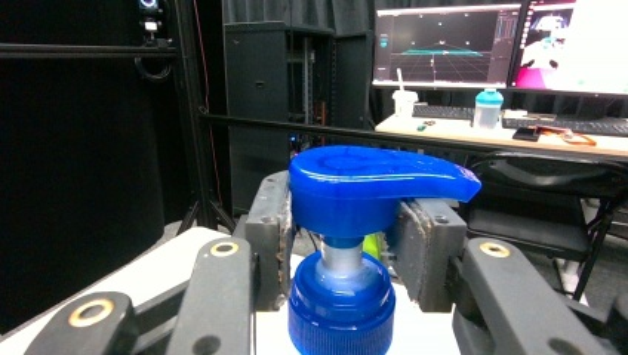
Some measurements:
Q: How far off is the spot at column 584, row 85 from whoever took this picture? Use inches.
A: 49.6 in
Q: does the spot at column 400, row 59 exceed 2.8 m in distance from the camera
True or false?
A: false
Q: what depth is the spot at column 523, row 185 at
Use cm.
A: 111.5 cm
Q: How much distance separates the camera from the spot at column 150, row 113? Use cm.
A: 147.9 cm
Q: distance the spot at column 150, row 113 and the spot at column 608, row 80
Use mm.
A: 1893 mm
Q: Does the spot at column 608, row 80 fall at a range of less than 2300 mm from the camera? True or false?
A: true
